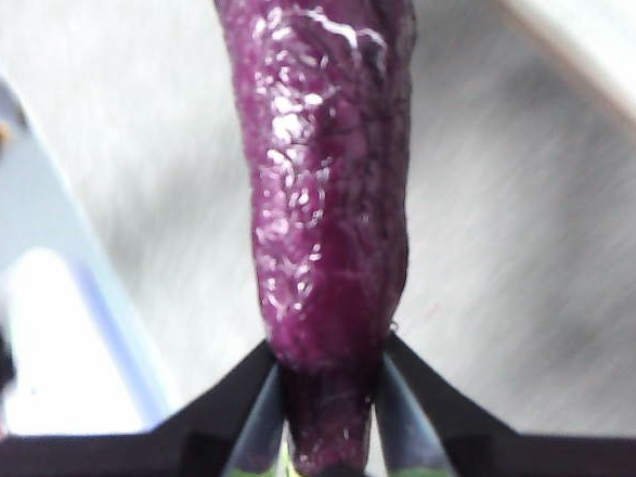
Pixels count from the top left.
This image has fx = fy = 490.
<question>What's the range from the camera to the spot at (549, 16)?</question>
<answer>The depth at the spot at (549, 16) is 9.6 in.</answer>
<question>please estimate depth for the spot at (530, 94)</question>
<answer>The distance between the lens and the spot at (530, 94) is 9.5 in.</answer>
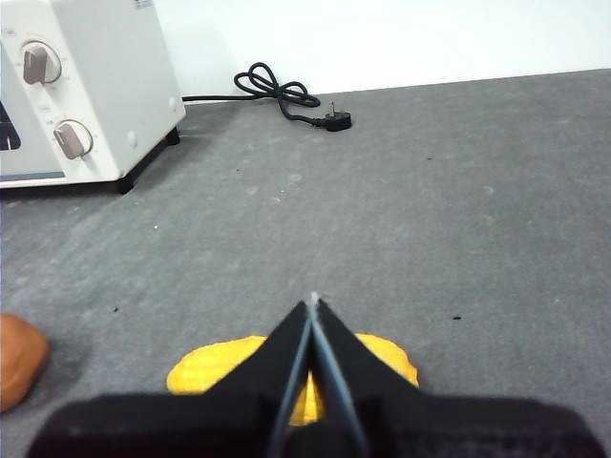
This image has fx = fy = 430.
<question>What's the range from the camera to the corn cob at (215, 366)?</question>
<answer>The depth at the corn cob at (215, 366) is 8.9 in.</answer>
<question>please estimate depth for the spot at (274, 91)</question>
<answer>The distance between the lens and the spot at (274, 91) is 28.0 in.</answer>
